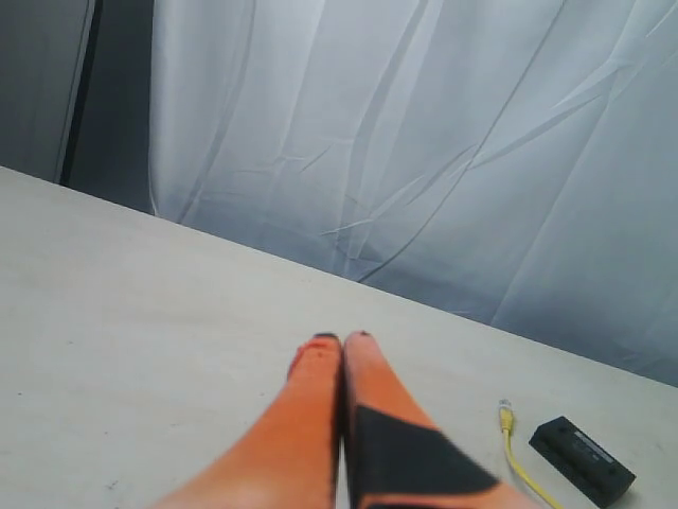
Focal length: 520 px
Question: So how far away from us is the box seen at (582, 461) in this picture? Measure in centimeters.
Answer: 50.1 cm

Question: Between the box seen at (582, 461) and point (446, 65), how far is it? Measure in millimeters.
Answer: 503 mm

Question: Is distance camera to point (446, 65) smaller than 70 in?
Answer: yes

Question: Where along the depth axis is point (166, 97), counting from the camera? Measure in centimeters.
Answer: 73.2 cm

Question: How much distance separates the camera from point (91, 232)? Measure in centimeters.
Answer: 59.9 cm

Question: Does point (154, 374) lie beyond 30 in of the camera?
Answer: no

